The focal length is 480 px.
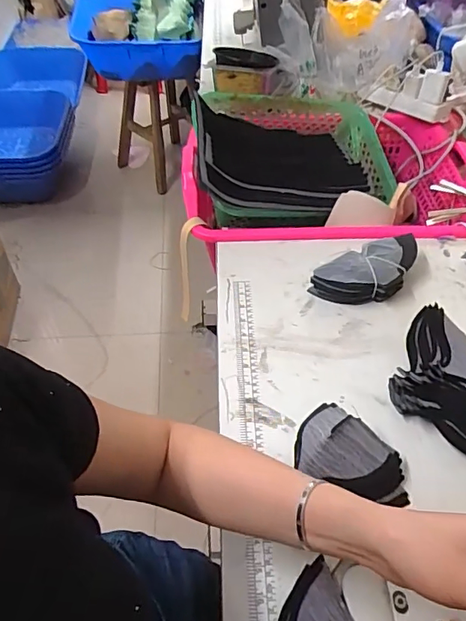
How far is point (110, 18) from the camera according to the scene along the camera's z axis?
5.664ft

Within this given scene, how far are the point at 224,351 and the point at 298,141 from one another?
49.1cm

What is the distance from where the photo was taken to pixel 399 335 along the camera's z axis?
639 mm

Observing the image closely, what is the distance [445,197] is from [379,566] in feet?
2.535

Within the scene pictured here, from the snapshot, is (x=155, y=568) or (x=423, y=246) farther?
(x=423, y=246)

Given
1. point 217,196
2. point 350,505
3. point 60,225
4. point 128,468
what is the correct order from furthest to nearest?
1. point 60,225
2. point 217,196
3. point 128,468
4. point 350,505

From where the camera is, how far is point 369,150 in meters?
0.961

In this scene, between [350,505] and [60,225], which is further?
[60,225]

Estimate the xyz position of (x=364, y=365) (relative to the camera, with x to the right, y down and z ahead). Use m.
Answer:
(0.168, 0.070, 0.610)

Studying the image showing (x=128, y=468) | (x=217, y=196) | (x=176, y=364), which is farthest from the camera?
(x=176, y=364)

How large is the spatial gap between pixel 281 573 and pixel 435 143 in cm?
88.2

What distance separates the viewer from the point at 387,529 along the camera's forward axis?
1.031ft

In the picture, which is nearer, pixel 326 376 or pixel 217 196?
pixel 326 376

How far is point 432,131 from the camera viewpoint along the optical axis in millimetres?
975

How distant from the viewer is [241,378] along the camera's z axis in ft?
1.970

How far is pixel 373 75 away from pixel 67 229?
1394 mm

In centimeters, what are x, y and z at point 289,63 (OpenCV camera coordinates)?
(11.5, -50.5, 97.9)

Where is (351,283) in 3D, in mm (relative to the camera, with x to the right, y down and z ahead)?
(160, -36, 647)

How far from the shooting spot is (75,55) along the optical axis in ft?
8.095

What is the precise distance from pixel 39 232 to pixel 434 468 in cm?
186.9

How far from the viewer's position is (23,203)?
209.6cm

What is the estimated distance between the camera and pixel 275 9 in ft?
3.046

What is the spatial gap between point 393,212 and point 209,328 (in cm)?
88.8
